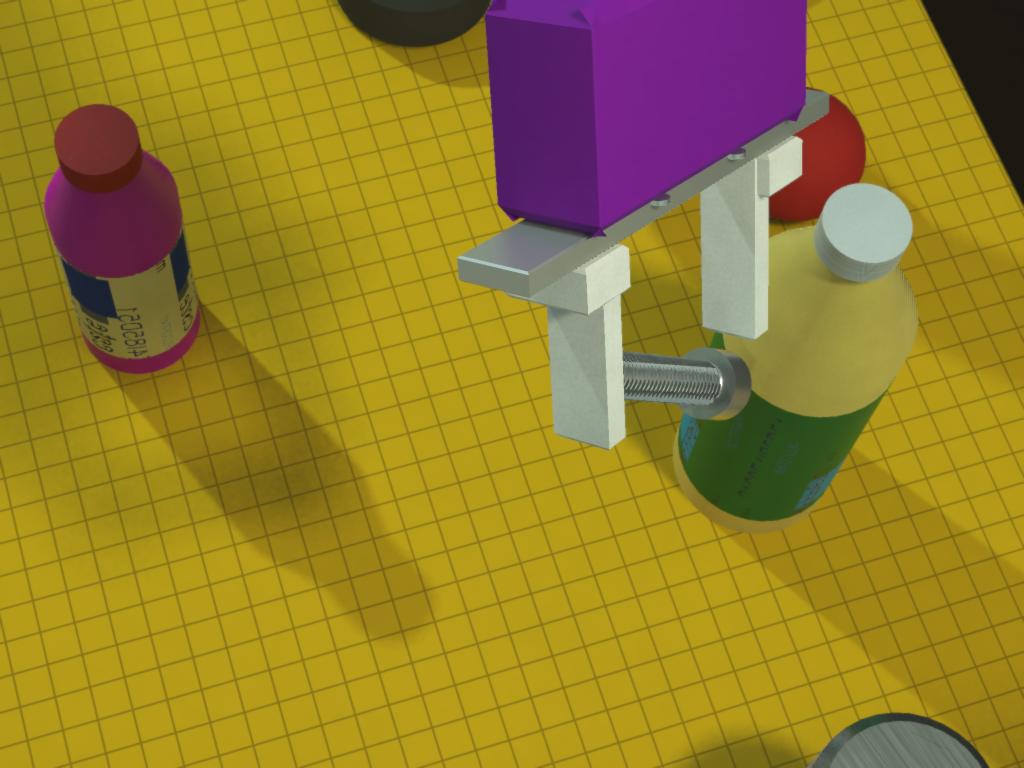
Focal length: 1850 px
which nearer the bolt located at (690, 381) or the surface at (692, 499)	bolt located at (690, 381)
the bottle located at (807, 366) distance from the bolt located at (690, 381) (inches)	7
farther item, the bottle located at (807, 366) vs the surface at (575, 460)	surface at (575, 460)
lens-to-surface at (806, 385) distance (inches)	25
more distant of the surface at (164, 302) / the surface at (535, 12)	surface at (164, 302)
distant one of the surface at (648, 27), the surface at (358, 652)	surface at (358, 652)
